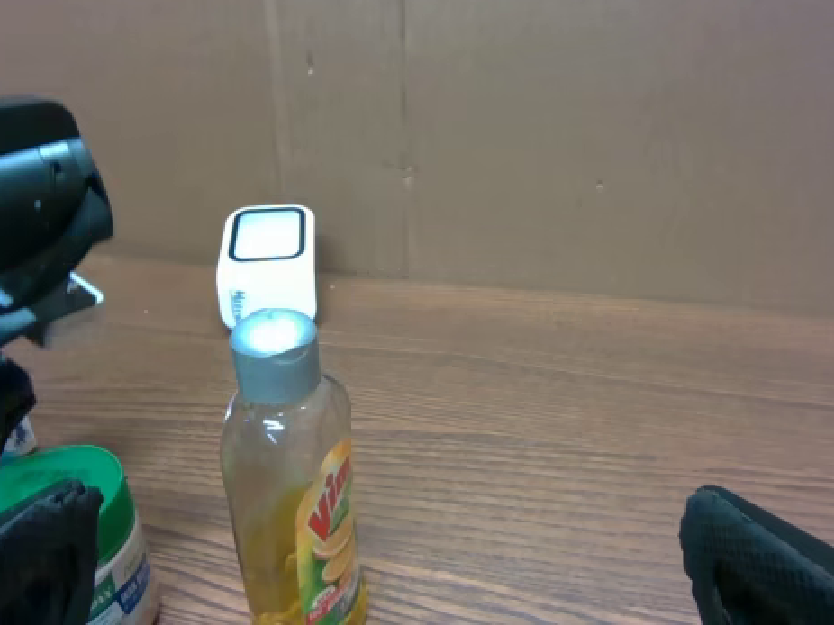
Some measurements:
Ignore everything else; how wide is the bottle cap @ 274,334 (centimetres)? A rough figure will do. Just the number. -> 3
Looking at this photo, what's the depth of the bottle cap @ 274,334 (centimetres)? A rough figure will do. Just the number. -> 21
